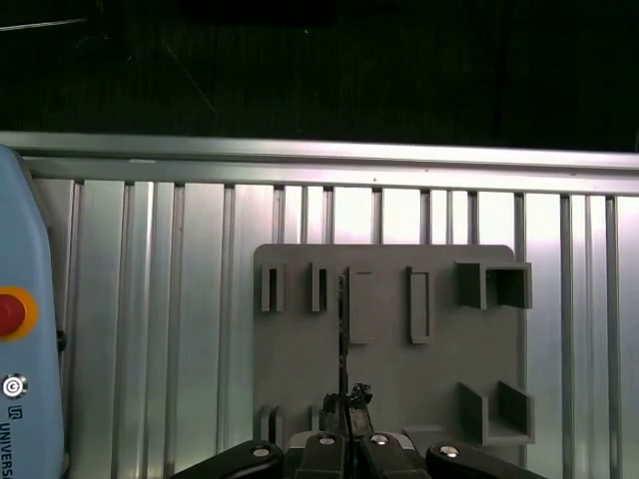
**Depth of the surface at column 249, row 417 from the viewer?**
0.305 m

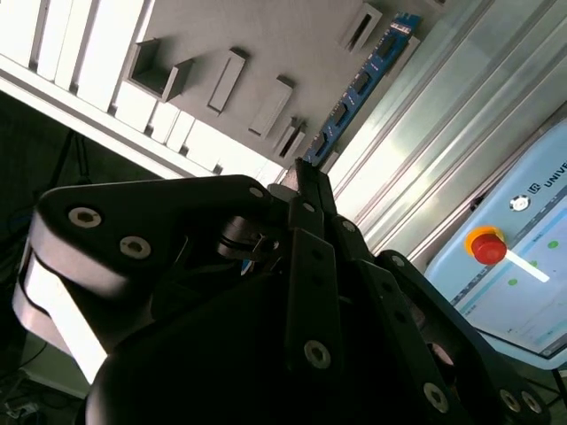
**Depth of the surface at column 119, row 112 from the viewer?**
0.346 m

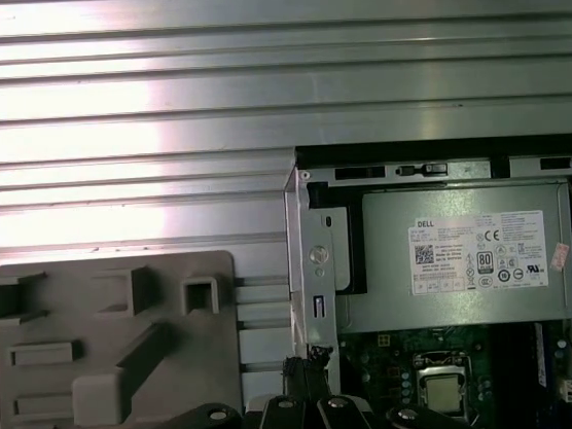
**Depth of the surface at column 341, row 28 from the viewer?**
0.390 m

